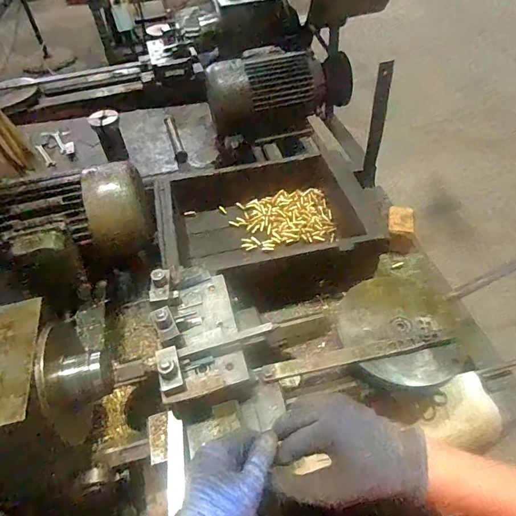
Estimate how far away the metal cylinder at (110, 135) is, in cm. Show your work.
Endpoints: (101, 110), (114, 162)
Physical size ≈ 12.8 cm
Size in pixels = √((114 − 101)² + (162 − 110)²) = 54 px
Focal length ≈ 410 px
Distance from the camera = focal length × physical size / size in pixels = 410 × 12.8 / 54 = 97.2 cm
